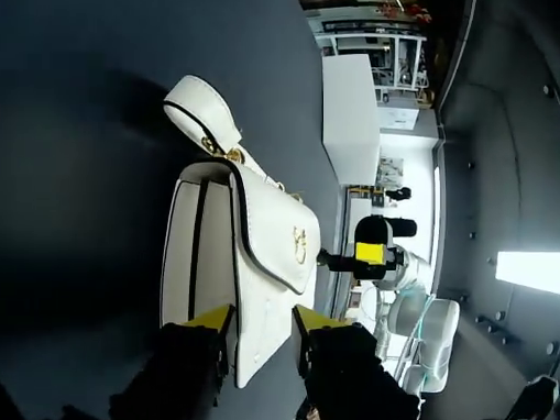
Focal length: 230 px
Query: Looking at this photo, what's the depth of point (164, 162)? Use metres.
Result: 0.133 m.
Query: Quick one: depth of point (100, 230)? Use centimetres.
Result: 9.2 cm.
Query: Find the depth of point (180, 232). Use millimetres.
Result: 136 mm.
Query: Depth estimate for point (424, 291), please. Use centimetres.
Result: 44.1 cm.
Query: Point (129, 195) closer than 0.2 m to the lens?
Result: Yes.
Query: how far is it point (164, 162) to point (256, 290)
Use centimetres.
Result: 9.9 cm.
